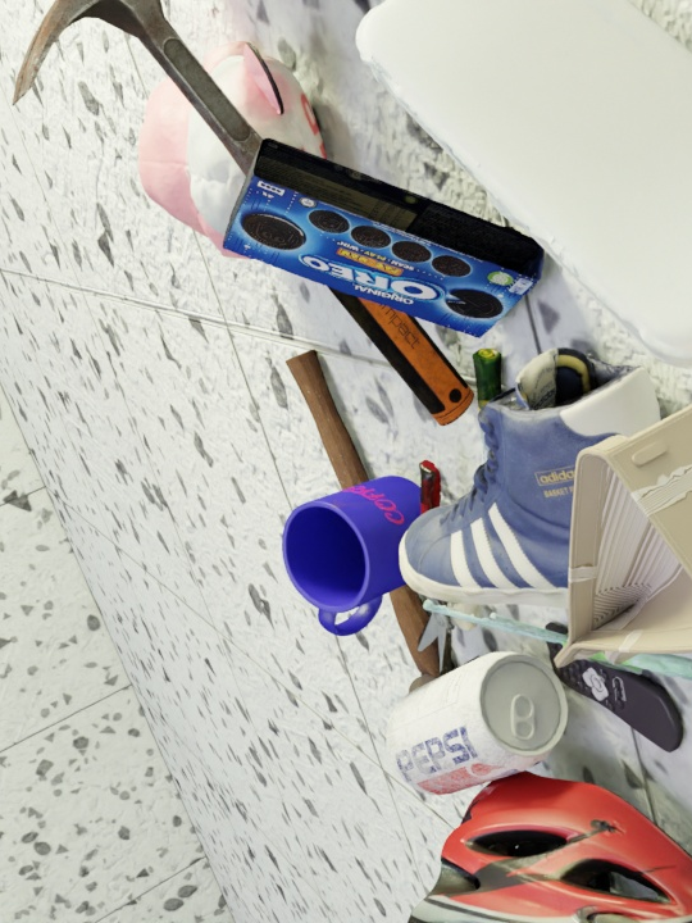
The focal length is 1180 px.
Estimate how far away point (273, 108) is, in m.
0.728
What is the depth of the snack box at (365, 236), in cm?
60.4
